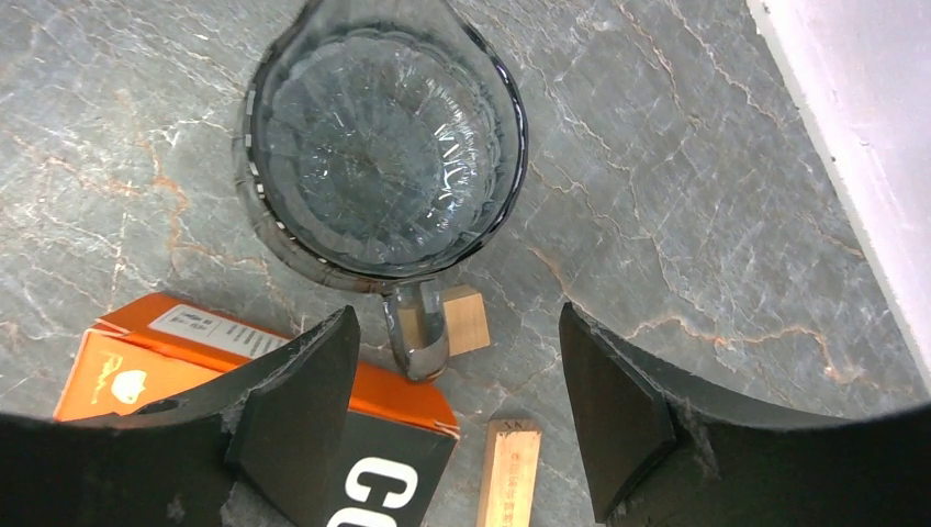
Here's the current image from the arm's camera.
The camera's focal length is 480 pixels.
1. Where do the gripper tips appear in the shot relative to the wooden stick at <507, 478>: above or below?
above
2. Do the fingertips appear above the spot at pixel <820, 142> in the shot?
no
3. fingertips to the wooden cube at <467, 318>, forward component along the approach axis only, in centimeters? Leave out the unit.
3.4
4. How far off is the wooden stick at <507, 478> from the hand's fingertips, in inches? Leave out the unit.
5.2
